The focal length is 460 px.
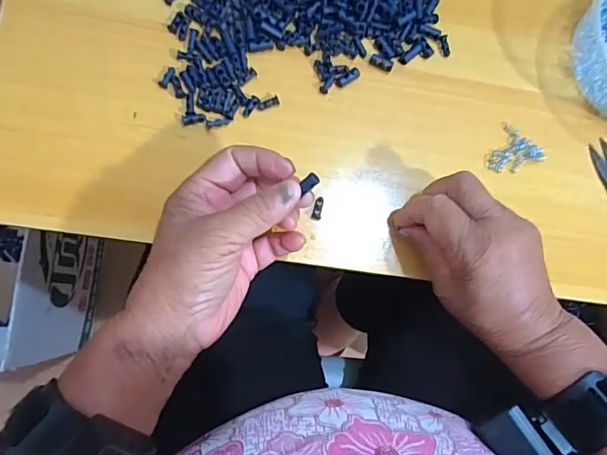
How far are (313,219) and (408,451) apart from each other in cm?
16.4

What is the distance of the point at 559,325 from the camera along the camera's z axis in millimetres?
290

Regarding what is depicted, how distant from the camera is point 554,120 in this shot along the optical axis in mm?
372

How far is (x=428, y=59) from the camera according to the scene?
368mm

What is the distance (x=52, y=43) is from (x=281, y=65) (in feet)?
0.530

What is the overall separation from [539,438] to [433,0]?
1.078ft

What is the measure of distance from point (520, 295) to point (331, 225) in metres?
0.136

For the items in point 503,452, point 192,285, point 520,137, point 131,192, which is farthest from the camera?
point 520,137

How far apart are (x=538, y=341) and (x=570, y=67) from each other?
0.766 ft

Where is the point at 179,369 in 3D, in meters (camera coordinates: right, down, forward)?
(-0.072, 0.083, 0.265)

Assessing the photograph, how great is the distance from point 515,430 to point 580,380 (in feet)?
0.168

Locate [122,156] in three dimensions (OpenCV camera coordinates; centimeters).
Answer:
(-12.8, -5.0, 32.8)

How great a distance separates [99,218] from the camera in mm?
323

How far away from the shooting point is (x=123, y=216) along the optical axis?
32.7 cm

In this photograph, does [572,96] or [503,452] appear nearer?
[503,452]

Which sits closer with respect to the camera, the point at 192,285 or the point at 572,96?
the point at 192,285

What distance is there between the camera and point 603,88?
0.369 metres

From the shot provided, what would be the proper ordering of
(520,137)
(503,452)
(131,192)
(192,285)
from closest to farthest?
1. (192,285)
2. (503,452)
3. (131,192)
4. (520,137)

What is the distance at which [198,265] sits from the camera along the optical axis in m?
0.246

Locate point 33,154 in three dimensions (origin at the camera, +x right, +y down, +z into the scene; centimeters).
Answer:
(-18.2, -4.9, 31.5)

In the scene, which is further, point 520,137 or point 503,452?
point 520,137

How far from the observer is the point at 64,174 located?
0.317m

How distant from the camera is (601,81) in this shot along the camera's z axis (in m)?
0.371
